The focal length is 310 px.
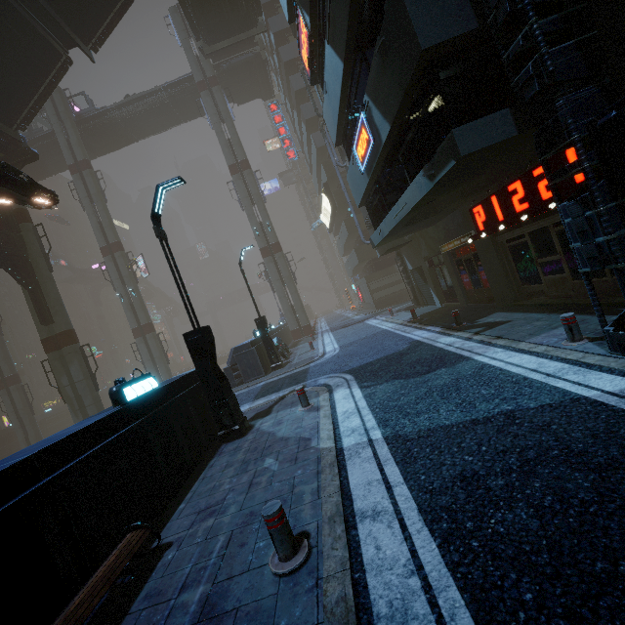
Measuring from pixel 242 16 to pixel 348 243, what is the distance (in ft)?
71.3

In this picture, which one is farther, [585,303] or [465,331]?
[465,331]

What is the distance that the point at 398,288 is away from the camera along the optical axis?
102 ft

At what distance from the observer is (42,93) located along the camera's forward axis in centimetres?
2033

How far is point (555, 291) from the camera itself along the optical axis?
30.4ft

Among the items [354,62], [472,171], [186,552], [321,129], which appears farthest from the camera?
[321,129]

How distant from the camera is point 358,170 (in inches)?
475

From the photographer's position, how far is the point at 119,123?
1359 inches

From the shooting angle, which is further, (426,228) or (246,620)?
(426,228)

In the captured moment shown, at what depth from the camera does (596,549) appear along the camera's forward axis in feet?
7.77

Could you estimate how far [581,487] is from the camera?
2.93 meters

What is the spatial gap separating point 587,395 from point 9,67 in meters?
30.0

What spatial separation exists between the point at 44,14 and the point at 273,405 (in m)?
26.2

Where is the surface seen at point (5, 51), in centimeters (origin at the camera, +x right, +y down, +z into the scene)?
(-1738, -1479, 1769)

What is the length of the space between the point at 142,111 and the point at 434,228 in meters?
36.0

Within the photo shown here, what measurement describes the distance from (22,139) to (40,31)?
6939 mm

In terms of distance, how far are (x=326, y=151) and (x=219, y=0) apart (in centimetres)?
1402

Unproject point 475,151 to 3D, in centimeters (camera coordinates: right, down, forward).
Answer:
(291, -288, 559)

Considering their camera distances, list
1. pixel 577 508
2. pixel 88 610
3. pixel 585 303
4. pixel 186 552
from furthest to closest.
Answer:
pixel 585 303
pixel 186 552
pixel 88 610
pixel 577 508

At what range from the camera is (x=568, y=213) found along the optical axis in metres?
4.87

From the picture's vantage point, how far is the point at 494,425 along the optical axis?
14.5ft

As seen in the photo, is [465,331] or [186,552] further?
[465,331]

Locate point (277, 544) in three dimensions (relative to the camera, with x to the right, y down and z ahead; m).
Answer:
(-0.37, 2.44, 3.29)
